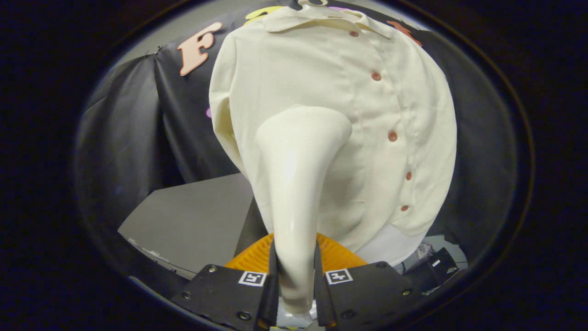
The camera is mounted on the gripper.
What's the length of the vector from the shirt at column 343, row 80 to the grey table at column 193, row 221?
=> Around 36.3 cm
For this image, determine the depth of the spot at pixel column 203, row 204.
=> Around 27.7 cm
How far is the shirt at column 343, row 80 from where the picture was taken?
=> Around 15.1 cm
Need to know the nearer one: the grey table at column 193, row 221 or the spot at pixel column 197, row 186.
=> The grey table at column 193, row 221
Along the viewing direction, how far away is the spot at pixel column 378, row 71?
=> Around 13.9 cm
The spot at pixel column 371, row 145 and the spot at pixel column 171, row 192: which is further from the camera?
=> The spot at pixel column 171, row 192
